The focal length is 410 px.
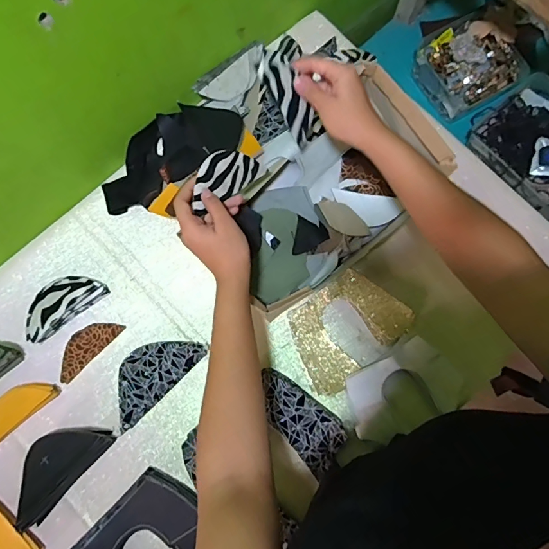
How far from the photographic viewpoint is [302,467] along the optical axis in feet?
1.836

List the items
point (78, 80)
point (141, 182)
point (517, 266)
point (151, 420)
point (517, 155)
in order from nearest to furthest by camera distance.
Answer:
point (517, 266) → point (78, 80) → point (151, 420) → point (141, 182) → point (517, 155)

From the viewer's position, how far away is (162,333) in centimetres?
59.8

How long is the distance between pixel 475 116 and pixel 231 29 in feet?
1.638

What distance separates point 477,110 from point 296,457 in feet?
2.346

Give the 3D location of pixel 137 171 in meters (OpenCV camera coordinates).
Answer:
(-0.210, -0.159, 0.632)

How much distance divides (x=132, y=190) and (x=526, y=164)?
2.235ft

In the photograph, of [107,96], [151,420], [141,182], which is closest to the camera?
[107,96]

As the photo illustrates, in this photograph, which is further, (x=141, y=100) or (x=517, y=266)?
(x=141, y=100)

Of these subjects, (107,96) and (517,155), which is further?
(517,155)

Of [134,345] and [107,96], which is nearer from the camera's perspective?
[107,96]

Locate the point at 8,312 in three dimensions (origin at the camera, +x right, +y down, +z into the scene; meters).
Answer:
(-0.390, 0.055, 0.602)

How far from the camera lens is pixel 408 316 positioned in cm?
59.3

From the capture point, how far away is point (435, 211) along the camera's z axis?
42.5cm

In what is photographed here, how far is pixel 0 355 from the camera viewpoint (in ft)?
1.752

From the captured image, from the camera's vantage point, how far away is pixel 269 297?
0.561m

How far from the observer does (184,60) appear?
566mm

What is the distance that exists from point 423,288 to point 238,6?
1.563 feet

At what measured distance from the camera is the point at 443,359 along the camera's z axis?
0.568 meters

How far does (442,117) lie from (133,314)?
681 mm

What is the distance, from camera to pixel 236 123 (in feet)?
1.988

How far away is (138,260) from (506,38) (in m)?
0.773

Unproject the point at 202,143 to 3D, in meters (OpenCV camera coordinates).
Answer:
(-0.105, -0.192, 0.603)
